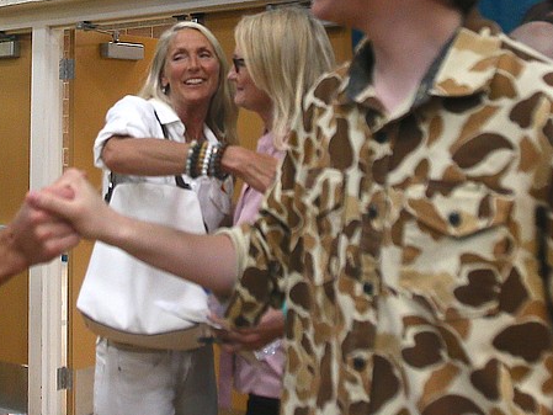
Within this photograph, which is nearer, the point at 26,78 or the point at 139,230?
the point at 139,230

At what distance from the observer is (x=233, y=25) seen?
3.61 metres

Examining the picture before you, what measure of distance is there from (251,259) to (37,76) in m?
3.45

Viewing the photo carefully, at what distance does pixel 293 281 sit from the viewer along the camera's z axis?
39.7 inches

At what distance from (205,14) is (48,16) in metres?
1.00

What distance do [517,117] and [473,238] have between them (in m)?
0.12

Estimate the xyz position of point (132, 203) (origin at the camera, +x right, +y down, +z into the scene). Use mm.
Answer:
(-365, -9, 2055)

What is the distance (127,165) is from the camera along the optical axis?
1.95m

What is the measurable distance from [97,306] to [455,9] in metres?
1.34

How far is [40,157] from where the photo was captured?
4.18m

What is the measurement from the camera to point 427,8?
882 mm

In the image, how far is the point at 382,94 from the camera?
2.97 feet

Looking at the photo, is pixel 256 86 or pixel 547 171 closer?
pixel 547 171

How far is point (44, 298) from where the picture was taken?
416 cm

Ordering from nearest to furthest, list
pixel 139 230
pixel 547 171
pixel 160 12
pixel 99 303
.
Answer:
1. pixel 547 171
2. pixel 139 230
3. pixel 99 303
4. pixel 160 12

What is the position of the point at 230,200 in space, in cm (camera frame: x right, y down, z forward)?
(-13, -2, 222)

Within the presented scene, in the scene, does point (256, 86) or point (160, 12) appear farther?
point (160, 12)

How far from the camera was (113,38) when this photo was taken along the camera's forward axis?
4313 mm

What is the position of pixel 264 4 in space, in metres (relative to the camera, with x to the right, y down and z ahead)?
(-0.06, -0.86, 3.48)

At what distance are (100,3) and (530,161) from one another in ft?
11.5

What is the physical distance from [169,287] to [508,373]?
1.27 m

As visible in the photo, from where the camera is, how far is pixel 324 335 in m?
0.94

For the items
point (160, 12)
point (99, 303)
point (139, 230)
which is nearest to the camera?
point (139, 230)
